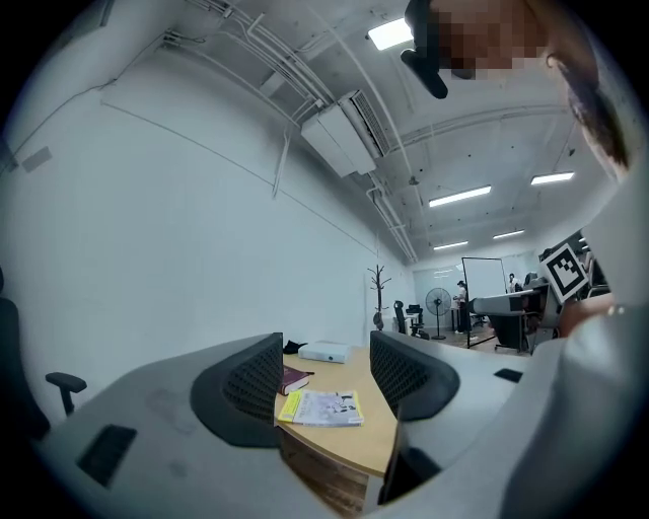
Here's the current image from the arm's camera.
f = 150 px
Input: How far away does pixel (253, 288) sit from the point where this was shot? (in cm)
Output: 99.0 centimeters.
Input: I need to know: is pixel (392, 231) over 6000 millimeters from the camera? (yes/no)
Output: No.
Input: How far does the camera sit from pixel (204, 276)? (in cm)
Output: 75.1 centimeters.
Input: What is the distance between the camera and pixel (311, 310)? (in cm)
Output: 140.4 centimeters.
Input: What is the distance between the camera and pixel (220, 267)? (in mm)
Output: 837 millimeters.
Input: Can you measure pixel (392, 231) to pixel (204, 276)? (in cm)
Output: 346.0 centimeters.
